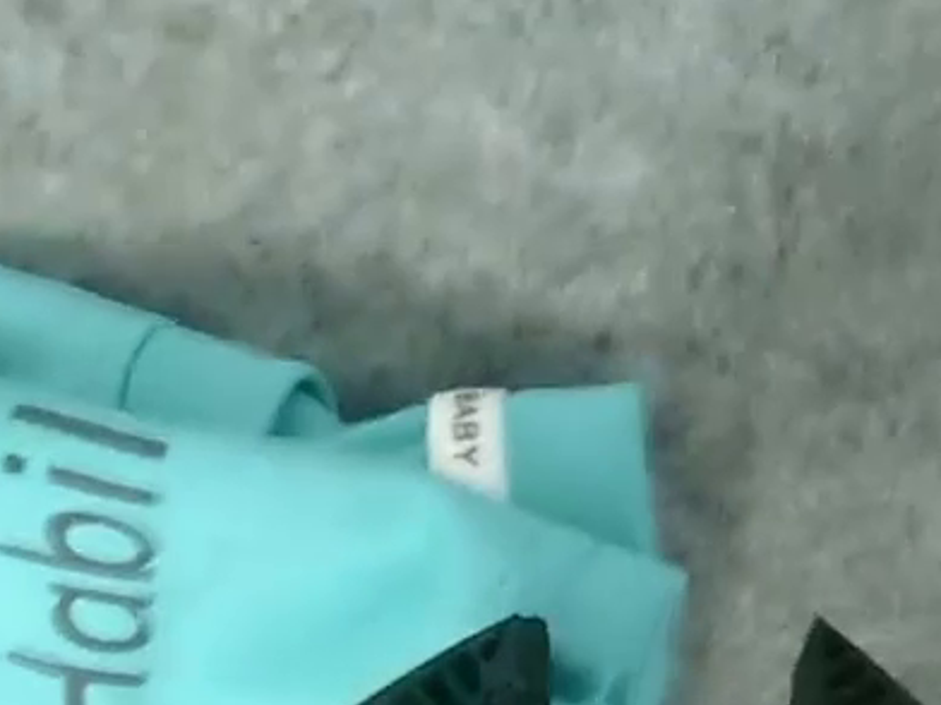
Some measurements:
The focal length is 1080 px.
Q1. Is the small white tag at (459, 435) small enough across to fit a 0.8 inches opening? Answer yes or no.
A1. Yes.

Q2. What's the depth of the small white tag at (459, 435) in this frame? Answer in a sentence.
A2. From where the picture was taken, the small white tag at (459, 435) is about 5.6 inches away.

